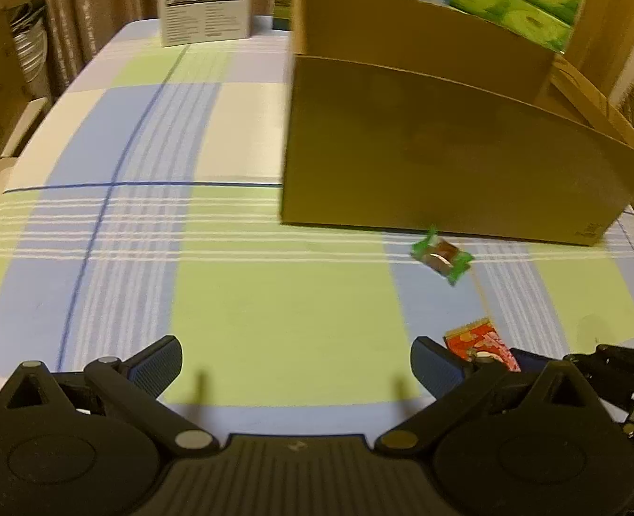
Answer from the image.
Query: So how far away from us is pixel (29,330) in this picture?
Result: 0.174 m.
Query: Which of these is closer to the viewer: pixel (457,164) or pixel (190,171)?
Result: Pixel (457,164).
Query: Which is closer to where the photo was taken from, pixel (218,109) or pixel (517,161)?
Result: Pixel (517,161).
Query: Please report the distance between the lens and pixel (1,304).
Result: 0.177 m.
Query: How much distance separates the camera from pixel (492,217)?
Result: 0.257 m.
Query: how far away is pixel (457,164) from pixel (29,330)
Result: 0.307 m.
